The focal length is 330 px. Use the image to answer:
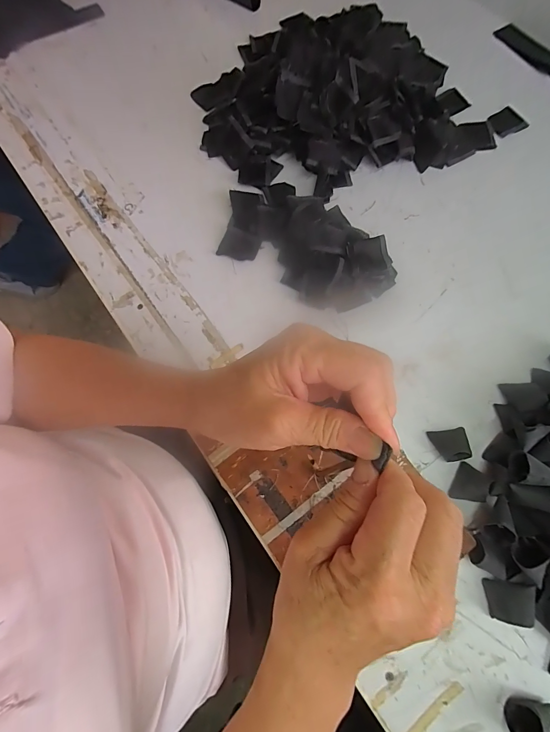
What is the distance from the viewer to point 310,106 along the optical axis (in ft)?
1.52

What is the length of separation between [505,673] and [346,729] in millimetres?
588

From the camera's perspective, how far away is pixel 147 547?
0.869 feet

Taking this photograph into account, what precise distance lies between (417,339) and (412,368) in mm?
42

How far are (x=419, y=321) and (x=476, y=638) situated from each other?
34.6 cm

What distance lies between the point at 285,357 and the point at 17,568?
16.9cm

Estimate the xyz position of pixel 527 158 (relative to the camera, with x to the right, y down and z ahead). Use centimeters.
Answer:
(39.1, -32.2, 51.7)

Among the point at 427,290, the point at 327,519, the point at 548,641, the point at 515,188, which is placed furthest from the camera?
the point at 515,188

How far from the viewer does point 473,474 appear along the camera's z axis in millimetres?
367

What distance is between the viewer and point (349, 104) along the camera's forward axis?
456 mm

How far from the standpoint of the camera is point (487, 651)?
1.085ft

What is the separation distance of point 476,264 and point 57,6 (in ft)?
3.04

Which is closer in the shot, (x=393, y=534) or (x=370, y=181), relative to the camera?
(x=393, y=534)

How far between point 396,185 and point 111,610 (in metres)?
0.60

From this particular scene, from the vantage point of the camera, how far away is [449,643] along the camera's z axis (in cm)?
33.2

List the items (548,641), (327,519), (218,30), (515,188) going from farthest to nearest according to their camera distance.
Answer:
(218,30) > (515,188) > (548,641) > (327,519)

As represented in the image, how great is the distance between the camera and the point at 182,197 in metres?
0.50

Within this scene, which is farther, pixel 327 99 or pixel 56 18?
pixel 56 18

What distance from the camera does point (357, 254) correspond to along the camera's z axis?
432mm

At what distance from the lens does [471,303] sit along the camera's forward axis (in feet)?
1.47

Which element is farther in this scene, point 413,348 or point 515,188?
point 515,188

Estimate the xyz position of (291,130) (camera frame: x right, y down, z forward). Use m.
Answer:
(0.024, -0.344, 0.488)

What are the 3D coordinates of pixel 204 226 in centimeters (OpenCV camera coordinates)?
(-10.2, -20.2, 48.4)
